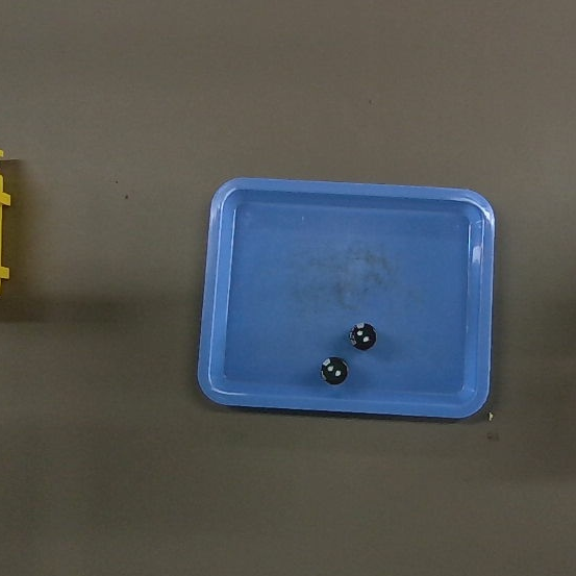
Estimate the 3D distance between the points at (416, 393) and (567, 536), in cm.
23.6
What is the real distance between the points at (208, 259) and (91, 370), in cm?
19.0
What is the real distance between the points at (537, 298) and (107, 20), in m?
0.63
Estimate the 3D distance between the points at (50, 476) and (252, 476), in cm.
23.0
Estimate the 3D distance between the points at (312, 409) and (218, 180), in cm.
30.0
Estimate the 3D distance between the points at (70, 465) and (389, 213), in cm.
47.2
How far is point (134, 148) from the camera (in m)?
0.88
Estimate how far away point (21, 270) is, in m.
0.85
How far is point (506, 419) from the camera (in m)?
0.84
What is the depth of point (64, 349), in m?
0.84
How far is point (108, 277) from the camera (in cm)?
85.3
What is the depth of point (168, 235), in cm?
86.4
